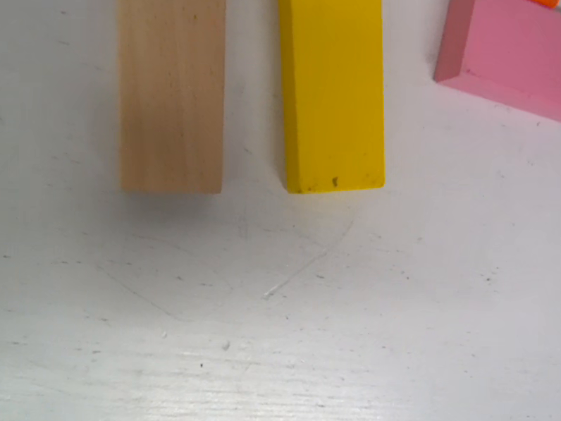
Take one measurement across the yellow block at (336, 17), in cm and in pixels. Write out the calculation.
Actual span ≈ 3.1 cm
Endpoints: (280, 19), (381, 16)
Apparent span = √((381 − 280)² + (19 − 16)²) = 101 px
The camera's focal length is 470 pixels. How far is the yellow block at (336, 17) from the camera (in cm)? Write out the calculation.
Depth = focal length × actual span / apparent span = 470 × 3.1 / 101 = 14.4 cm
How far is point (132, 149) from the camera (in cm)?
13.2
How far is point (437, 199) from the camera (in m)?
0.170
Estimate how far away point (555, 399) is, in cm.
20.0
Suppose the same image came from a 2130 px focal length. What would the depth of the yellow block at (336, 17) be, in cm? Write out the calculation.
Depth = focal length × actual span / apparent span = 2130 × 3.1 / 101 = 65.4 cm
